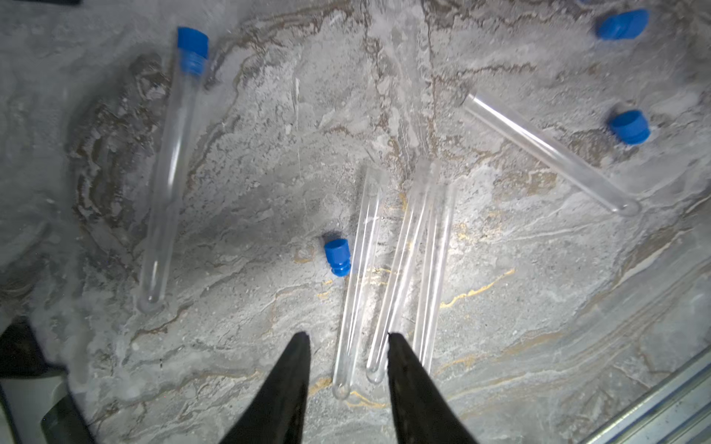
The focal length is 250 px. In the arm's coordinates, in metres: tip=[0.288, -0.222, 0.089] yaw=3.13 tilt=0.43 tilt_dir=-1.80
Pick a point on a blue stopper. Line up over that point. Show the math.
Blue stopper: at (337, 247)
Going straight down, the gripper lands at: (339, 281)
Offset right in the picture ~ -0.002 m
Offset up in the picture ~ 0.025 m
Picture right, in the arm's axes = (cos(yaw), sin(yaw)) = (cos(3.13), sin(3.13)) = (-1.000, 0.012)
Picture up, in the arm's axes = (-sin(yaw), cos(yaw)) = (-0.012, -1.000)
Move = offset right * picture right + offset up * picture up = -0.002 * (-1.000, 0.012) + 0.025 * (-0.012, -1.000) = (0.002, -0.025) m
Goal = tip + move = (0.288, -0.222) + (0.002, -0.025) = (0.290, -0.247) m
Length of the move = sqrt(0.002**2 + (-0.025)**2) = 0.025 m
Lined up already (within 0.02 m)? 0.025 >= 0.02, so no
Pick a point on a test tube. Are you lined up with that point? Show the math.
Test tube: at (480, 102)
Going straight down, the gripper lands at: (339, 281)
Offset right in the picture ~ 0.098 m
Offset up in the picture ~ 0.116 m
Picture right, in the arm's axes = (cos(yaw), sin(yaw)) = (cos(3.13), sin(3.13)) = (-1.000, 0.012)
Picture up, in the arm's axes = (-sin(yaw), cos(yaw)) = (-0.012, -1.000)
Move = offset right * picture right + offset up * picture up = 0.098 * (-1.000, 0.012) + 0.116 * (-0.012, -1.000) = (-0.099, -0.115) m
Goal = tip + move = (0.288, -0.222) + (-0.099, -0.115) = (0.189, -0.337) m
Length of the move = sqrt((-0.099)**2 + (-0.115)**2) = 0.152 m
Lined up (within 0.02 m)? 0.152 >= 0.02, so no
